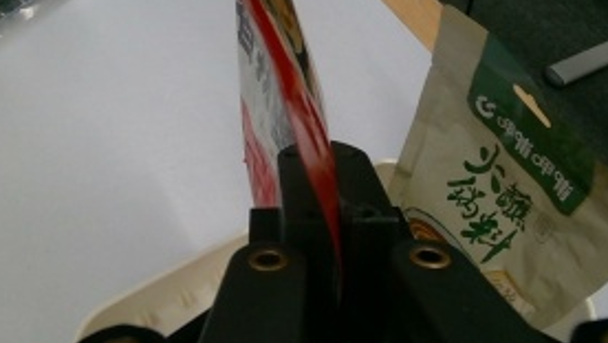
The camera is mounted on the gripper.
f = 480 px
(1) Please determine how far apart point (534, 242) and point (602, 328) are.
[a] 14 inches
[b] 4 inches
[c] 7 inches
Solution: [c] 7 inches
(2) Quick one: depth of point (600, 58)?
[a] 125 inches
[b] 57 inches
Solution: [b] 57 inches
(3) Let me know the depth of point (560, 106).
[a] 54 inches
[b] 100 inches
Solution: [a] 54 inches
(4) Looking at this photo, what's the depth of point (362, 80)?
[a] 24 inches
[b] 36 inches
[c] 16 inches
[d] 11 inches
Solution: [c] 16 inches
(5) Please report the distance between the lens and point (534, 242).
[a] 17 inches
[b] 9 inches
Solution: [b] 9 inches
